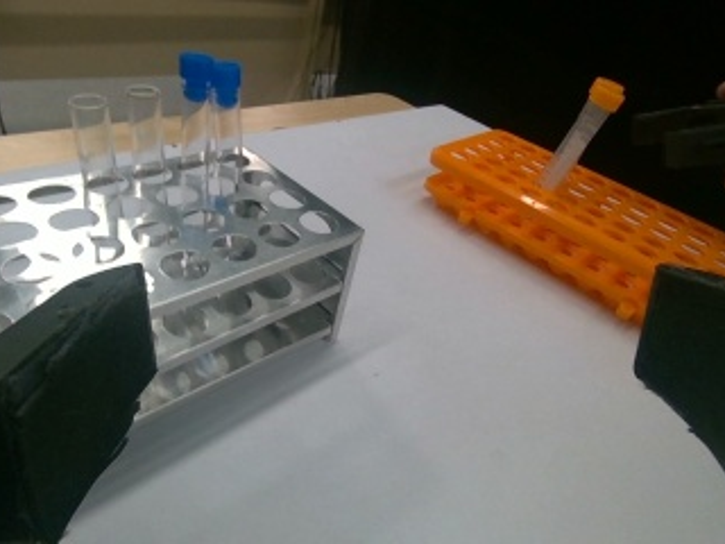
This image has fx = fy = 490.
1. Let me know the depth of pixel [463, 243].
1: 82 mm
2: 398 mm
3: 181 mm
2: 398 mm
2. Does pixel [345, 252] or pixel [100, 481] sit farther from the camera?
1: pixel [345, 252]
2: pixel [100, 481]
1: pixel [345, 252]
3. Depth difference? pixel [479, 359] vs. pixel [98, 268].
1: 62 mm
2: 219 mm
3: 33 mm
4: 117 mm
4: 117 mm
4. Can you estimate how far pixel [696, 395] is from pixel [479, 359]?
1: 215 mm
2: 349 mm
1: 215 mm
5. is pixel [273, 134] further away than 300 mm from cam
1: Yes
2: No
1: Yes
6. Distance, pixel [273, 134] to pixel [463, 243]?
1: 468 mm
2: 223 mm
2: 223 mm
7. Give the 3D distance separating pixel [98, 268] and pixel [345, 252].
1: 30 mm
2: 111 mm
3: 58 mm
2: 111 mm
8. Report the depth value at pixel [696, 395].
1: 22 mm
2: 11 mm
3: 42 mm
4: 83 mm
4: 83 mm
